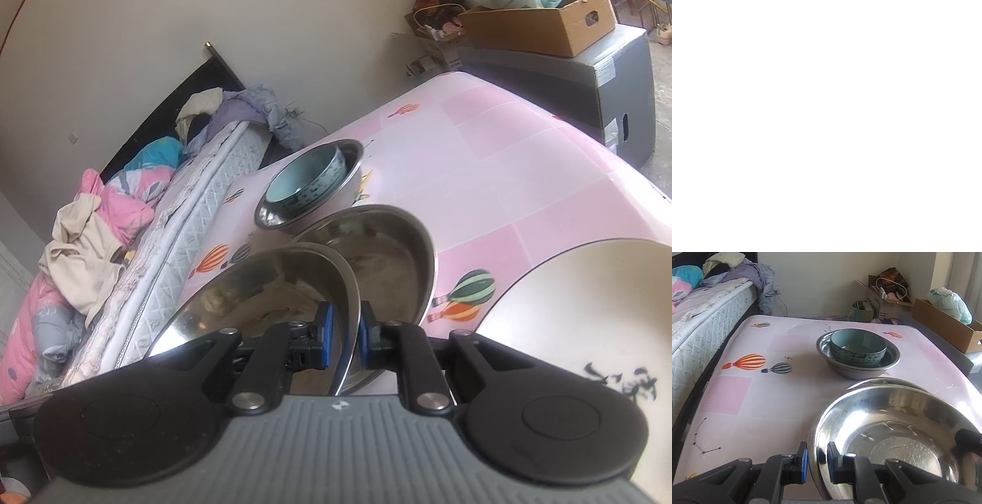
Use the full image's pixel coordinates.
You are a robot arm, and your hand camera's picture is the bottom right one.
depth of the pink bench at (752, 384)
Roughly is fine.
34 cm
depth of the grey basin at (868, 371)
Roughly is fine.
33 cm
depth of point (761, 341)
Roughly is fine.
48 cm
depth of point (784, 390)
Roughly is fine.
34 cm
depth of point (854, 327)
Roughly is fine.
59 cm
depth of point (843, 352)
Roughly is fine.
35 cm
